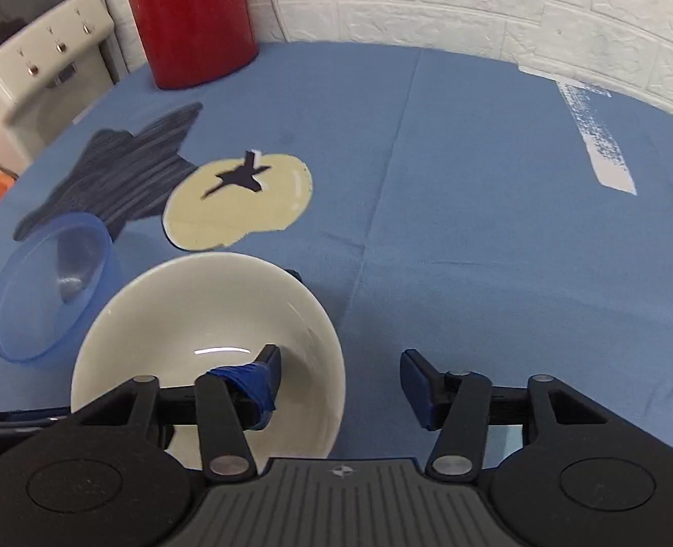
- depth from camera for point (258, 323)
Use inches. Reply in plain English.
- 5.9 inches from the camera.
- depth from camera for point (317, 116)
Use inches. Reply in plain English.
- 12.0 inches from the camera.
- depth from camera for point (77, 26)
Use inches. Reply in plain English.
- 14.4 inches from the camera.
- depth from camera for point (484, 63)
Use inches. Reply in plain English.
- 13.9 inches from the camera.
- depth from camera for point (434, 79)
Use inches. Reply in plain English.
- 13.0 inches from the camera.
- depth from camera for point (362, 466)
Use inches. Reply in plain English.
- 2.3 inches from the camera.
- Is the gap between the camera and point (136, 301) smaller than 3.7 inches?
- Nope.
